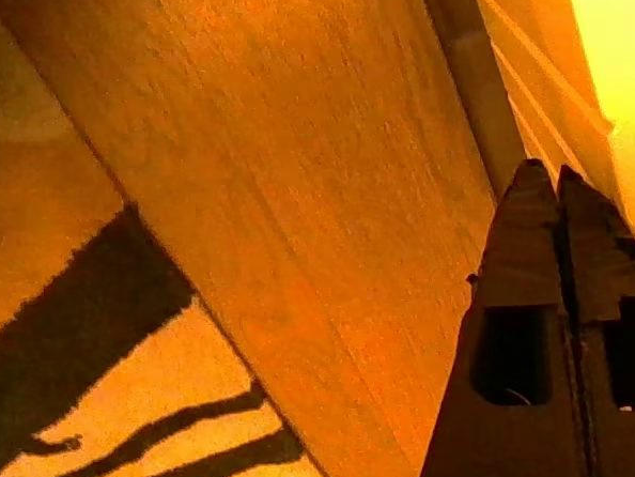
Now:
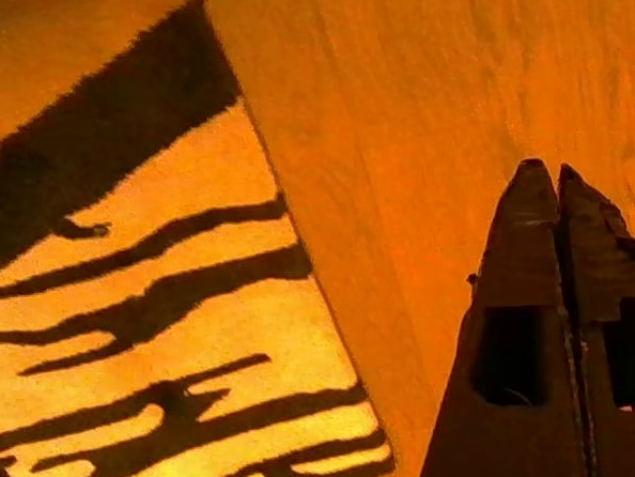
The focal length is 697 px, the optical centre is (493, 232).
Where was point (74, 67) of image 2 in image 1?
[12, 295]
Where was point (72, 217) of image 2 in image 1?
[40, 435]
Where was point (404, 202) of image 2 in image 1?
[392, 370]
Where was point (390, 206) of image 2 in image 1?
[378, 376]
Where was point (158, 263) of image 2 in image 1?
[138, 466]
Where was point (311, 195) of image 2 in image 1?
[289, 378]
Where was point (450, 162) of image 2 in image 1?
[436, 324]
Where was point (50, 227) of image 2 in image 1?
[19, 447]
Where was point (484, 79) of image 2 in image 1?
[461, 238]
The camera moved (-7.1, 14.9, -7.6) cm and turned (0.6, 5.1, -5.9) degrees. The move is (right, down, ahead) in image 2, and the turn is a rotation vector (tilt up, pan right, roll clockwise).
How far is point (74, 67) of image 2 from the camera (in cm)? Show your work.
Match in image 1: (12, 295)
Lens distortion: small
Without the rotation = (12, 295) rotated by (-0.6, -5.1, 5.9) degrees = (-91, 250)
Disparity in y = 250 − 67 = 183 px
Pixels from centre = 250 − 232 = 18 px
Depth = (focal length × move down − pixels from centre × move ahead) / disparity = (697 × 14.9 − 18 × (-7.6)) / 183 = (10385.3 − (-136.8)) / 183 = 10522.1 / 183 = 57.5 cm
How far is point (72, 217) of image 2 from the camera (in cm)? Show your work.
Match in image 1: (40, 435)
Lens distortion: small
Without the rotation = (40, 435) rotated by (-0.6, -5.1, 5.9) degrees = (-76, 402)
Disparity in y = 402 − 217 = 185 px
Pixels from centre = 402 − 232 = 170 px
Depth = (focal length × move down − pixels from centre × move ahead) / disparity = (697 × 14.9 − 170 × (-7.6)) / 185 = (10385.3 − (-1292)) / 185 = 11677.3 / 185 = 63.1 cm
